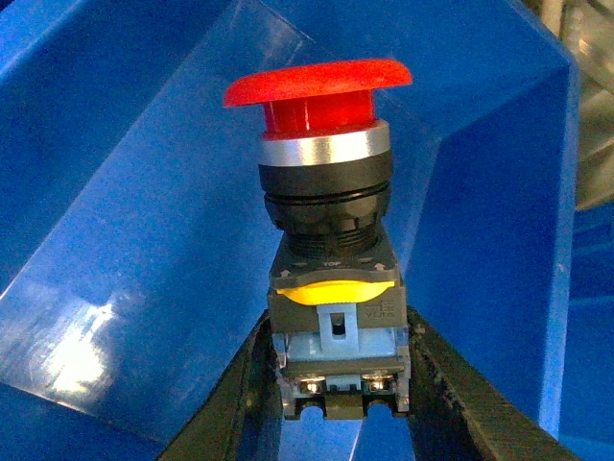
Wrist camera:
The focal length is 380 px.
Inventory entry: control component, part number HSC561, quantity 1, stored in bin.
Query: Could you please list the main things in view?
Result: There is a push button with a red mushroom-shaped top, a dark gripper and a blue bin.
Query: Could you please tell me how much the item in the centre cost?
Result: Sorry, I can't tell from the photo.
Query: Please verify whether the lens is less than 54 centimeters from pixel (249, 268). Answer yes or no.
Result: Yes
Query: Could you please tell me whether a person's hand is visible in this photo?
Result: No, there isn't one.
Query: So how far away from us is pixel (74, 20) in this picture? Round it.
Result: 17 centimeters
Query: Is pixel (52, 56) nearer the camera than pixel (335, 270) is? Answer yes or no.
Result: No
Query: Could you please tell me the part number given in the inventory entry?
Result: The part number is HSC561.
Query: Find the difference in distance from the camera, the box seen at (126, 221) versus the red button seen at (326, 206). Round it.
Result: 24 centimeters
